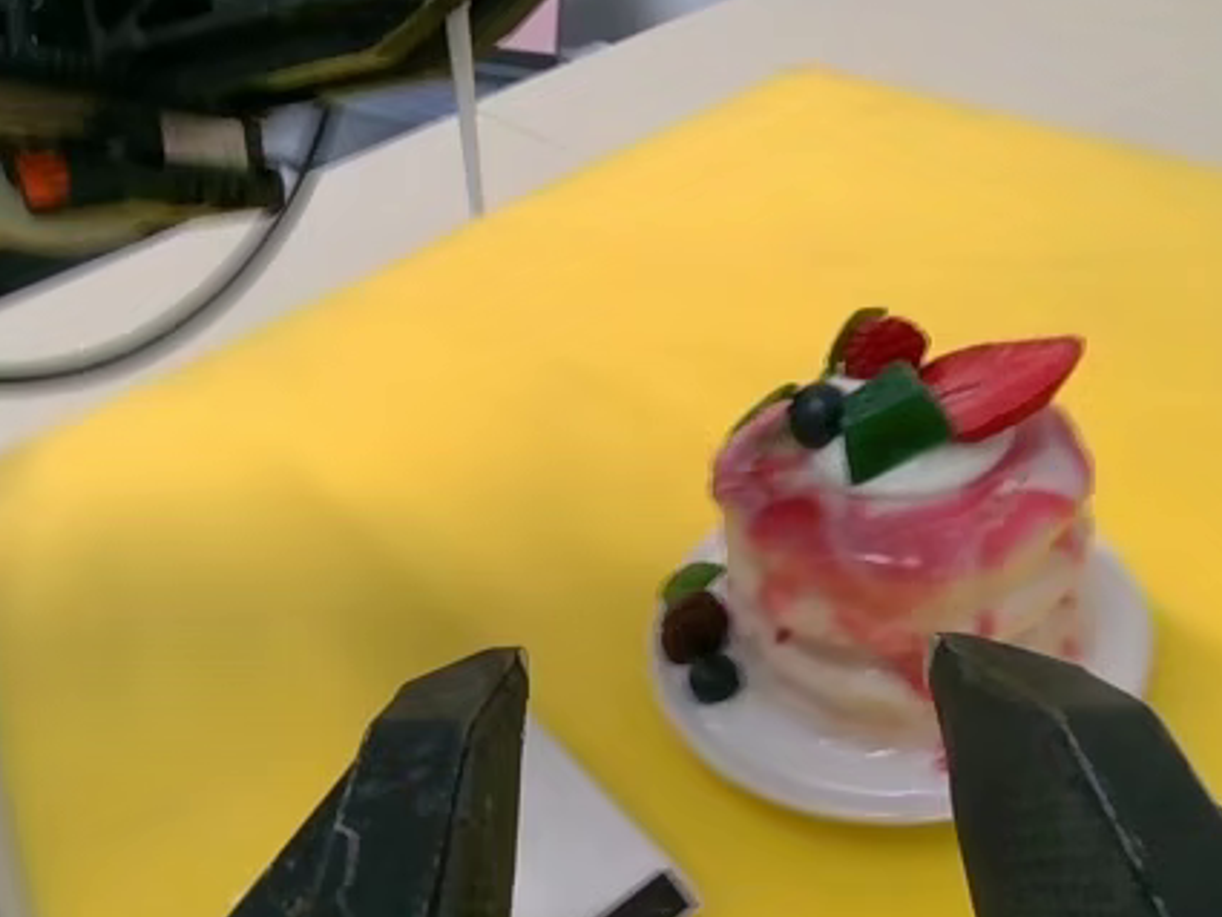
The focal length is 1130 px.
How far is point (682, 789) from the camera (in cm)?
27.7
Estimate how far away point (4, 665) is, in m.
0.379
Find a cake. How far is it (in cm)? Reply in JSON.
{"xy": [901, 492], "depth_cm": 23.2}
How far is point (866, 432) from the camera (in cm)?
23.4
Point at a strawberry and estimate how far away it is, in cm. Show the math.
Pixel: (990, 383)
Edges: (944, 405), (1083, 343)
Size in the image = √((1083 - 944)² + (405 - 343)²) = 152 px
True size ≈ 3.1 cm
Distance = focal length × true size / size in the image = 1130 × 3.1 / 152 = 23.0 cm
